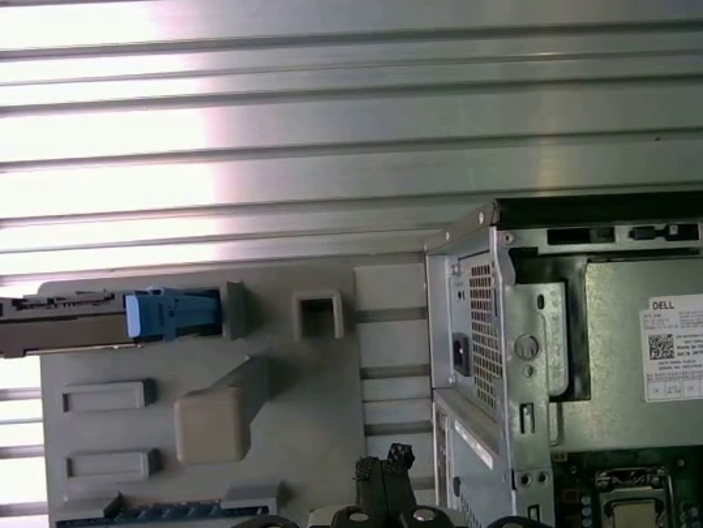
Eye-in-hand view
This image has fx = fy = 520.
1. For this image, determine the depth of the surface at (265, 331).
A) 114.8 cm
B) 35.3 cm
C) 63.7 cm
B) 35.3 cm
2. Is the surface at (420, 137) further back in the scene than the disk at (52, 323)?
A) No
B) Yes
B) Yes
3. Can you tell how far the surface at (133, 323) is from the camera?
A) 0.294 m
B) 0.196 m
B) 0.196 m
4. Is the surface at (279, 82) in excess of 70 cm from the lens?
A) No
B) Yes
A) No
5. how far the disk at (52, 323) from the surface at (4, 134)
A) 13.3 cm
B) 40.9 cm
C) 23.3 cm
C) 23.3 cm
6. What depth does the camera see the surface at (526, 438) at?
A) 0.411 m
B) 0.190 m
B) 0.190 m
